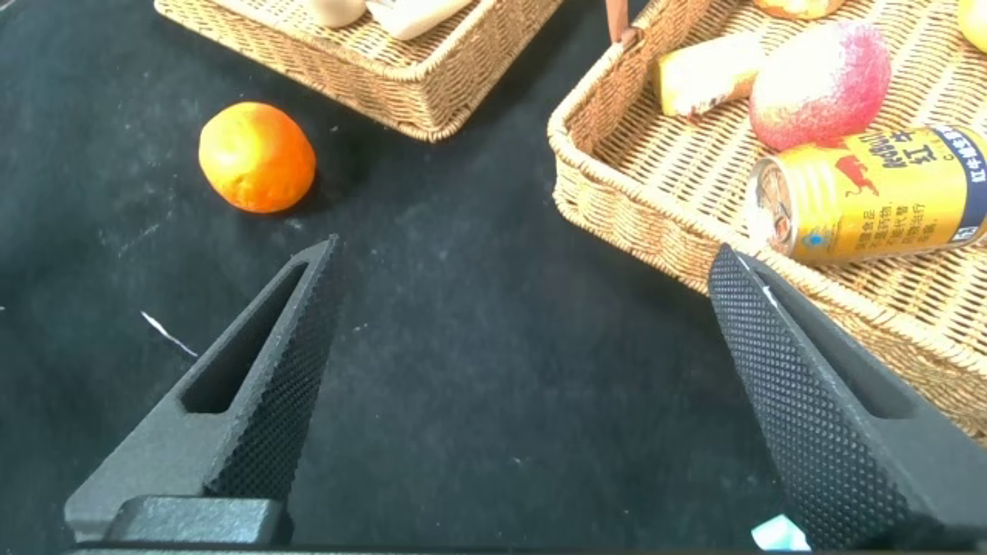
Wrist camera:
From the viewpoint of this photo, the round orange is 325 millimeters away.
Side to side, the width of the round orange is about 70 millimeters.
